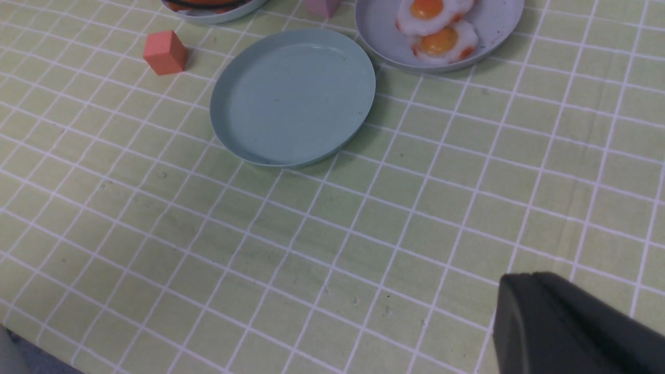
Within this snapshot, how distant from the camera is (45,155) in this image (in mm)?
565

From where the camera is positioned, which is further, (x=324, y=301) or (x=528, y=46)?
(x=528, y=46)

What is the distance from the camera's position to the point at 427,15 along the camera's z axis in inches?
20.90

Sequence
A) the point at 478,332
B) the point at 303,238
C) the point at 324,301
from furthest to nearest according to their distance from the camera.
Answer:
the point at 303,238, the point at 324,301, the point at 478,332

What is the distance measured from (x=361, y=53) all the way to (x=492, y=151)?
181mm

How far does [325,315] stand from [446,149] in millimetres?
199

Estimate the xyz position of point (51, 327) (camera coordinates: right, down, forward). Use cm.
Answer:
(-28.2, 12.8, 45.8)

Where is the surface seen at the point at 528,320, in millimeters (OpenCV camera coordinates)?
(36, 24, 91)

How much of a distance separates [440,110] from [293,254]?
212 millimetres

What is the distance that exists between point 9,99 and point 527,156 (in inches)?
25.38

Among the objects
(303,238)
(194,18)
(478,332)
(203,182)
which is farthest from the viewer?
(194,18)

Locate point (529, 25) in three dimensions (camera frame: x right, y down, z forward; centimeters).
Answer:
(20.5, -18.7, 51.9)

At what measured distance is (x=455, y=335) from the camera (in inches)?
15.25

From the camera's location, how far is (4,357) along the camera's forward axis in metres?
0.467

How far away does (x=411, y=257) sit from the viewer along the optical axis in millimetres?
424

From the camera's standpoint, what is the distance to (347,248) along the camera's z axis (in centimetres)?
43.9

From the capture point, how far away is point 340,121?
504 millimetres

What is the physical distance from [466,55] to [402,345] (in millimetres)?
308

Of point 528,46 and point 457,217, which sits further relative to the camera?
point 528,46

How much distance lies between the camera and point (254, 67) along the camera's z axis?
0.562 metres

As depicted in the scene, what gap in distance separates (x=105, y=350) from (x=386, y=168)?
1.032 ft

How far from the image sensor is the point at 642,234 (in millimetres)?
396

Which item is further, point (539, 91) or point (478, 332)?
point (539, 91)
